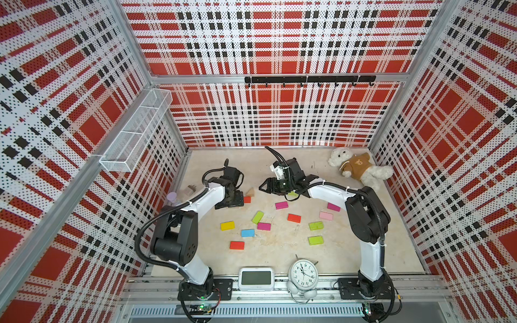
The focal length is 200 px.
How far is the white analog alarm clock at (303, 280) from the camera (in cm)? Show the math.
Real span ~ 10.6 cm
Edge pixels: (289, 277), (317, 282)
Span in the image = sqrt((317 - 289)**2 + (282 - 277)**2) = 28 px
Depth = focal length * real span / span in the image = 200 * 10.6 / 28 = 75.7 cm
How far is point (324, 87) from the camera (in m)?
0.976
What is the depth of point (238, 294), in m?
0.741
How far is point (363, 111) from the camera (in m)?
1.089
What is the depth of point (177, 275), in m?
0.531
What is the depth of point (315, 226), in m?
0.903
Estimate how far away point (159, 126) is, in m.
1.024
